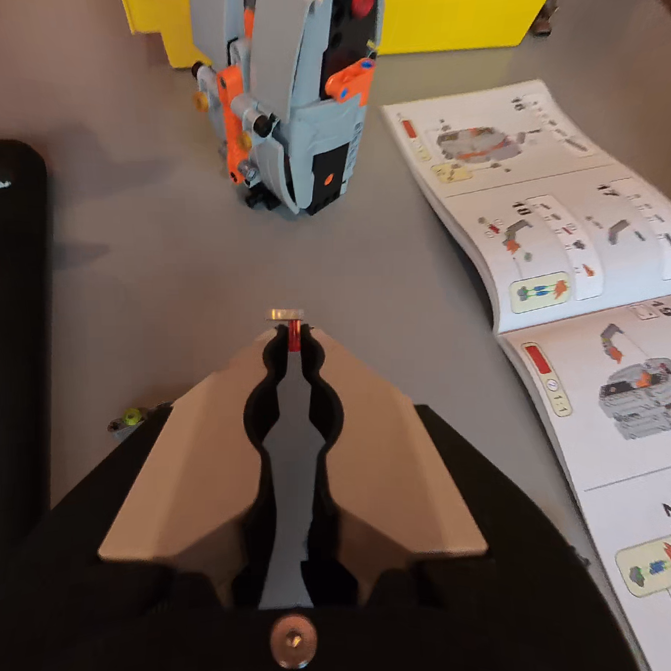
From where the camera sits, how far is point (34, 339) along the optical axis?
0.176m

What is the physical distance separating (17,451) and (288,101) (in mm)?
178

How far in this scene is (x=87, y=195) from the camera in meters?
0.229

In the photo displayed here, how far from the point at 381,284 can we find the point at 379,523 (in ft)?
0.569

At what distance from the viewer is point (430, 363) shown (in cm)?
21.1

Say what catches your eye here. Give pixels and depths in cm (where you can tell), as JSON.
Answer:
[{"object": "small red pin", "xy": [294, 340]}, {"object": "open instruction booklet", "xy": [545, 300], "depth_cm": 22.2}, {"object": "grey table", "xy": [159, 280], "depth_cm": 21.1}]

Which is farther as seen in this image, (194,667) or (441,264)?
(441,264)

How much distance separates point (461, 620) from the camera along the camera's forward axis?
0.168ft

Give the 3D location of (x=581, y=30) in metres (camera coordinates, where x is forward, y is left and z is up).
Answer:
(0.359, -0.195, 0.243)

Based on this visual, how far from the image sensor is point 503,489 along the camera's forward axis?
7.6cm

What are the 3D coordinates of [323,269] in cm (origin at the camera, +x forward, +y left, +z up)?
(22.8, 0.8, 3.6)

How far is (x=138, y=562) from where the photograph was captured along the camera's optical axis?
5.8 centimetres

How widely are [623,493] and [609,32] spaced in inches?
14.53

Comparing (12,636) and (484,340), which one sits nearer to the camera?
(12,636)

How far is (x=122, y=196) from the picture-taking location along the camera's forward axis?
0.762 ft

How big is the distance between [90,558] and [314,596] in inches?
4.95

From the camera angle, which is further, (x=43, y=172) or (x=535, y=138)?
(x=535, y=138)

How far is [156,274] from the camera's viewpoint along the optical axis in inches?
8.35
